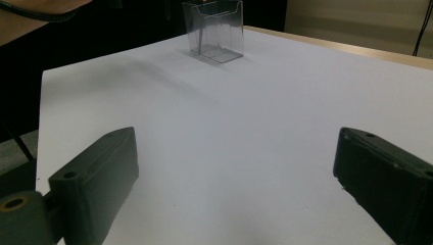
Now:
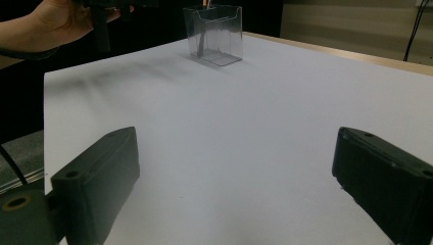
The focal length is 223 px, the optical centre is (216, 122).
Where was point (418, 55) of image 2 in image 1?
[430, 49]
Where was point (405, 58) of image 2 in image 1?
[415, 53]
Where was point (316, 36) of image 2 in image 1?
[321, 28]
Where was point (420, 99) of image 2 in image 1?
[431, 98]
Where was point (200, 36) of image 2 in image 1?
[200, 32]
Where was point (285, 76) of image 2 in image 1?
[288, 73]
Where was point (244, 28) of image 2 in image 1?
[245, 22]
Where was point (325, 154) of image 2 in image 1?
[328, 159]
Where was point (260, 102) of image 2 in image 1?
[261, 102]
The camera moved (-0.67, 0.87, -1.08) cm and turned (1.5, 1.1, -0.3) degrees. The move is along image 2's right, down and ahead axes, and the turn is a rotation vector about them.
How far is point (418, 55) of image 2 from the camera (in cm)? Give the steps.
Match in image 1: (430, 49)
Lens distortion: small
Corrected for the turn = (430, 49) rotated by (-1.5, -1.1, 0.3) degrees = (421, 58)
Disparity in x = 421 − 418 = 3 px, too small to triangulate
Depth ≈ 116.4 cm
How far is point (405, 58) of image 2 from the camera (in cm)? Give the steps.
Match in image 1: (415, 53)
Lens distortion: small
Corrected for the turn = (415, 53) rotated by (-1.5, -1.1, 0.3) degrees = (406, 61)
Disparity in y = 61 − 58 = 3 px, too small to triangulate
Depth ≈ 119.3 cm
